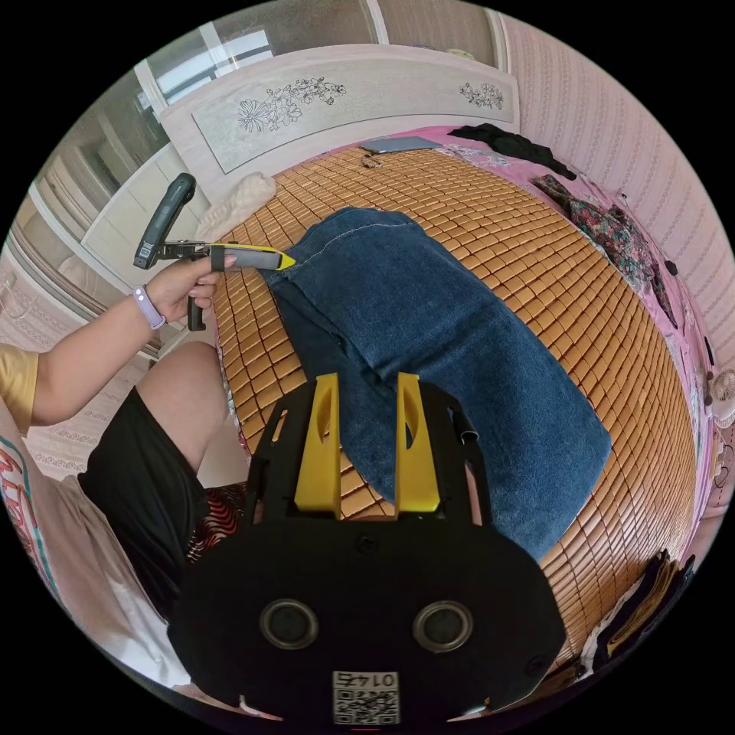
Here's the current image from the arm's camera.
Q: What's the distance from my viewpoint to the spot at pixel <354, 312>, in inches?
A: In this image, the depth of the spot at pixel <354, 312> is roughly 10.2 in.
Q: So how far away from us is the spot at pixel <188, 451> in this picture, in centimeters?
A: Relative to the camera, the spot at pixel <188, 451> sits at a depth of 26.0 cm.
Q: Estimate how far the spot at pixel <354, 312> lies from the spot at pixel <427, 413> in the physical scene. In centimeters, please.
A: Straight-line distance, the spot at pixel <427, 413> to the spot at pixel <354, 312>: 19.8 cm.
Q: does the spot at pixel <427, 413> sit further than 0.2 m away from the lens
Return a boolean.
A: False
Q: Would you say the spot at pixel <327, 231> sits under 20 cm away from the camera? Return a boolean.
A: False
